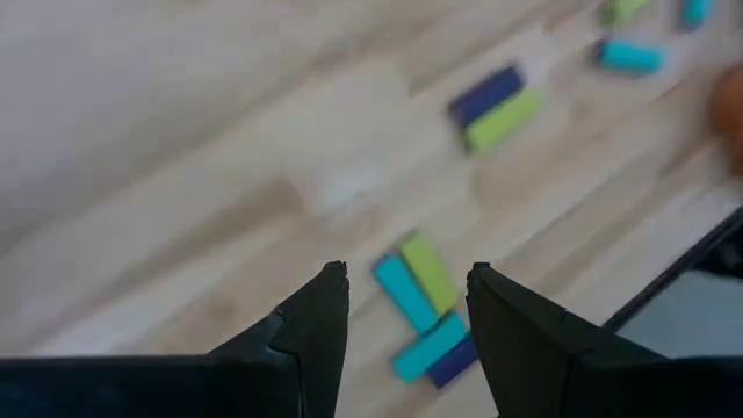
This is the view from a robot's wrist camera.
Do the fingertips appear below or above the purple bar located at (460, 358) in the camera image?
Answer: above
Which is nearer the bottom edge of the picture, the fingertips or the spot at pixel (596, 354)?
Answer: the spot at pixel (596, 354)
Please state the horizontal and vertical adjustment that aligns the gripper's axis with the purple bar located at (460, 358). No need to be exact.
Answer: 7 cm right; 19 cm down
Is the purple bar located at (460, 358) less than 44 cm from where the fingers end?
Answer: yep
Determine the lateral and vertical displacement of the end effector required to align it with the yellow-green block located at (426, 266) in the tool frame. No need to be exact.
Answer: 3 cm right; 10 cm down
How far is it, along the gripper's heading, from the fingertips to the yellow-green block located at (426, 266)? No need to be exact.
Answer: approx. 20 cm
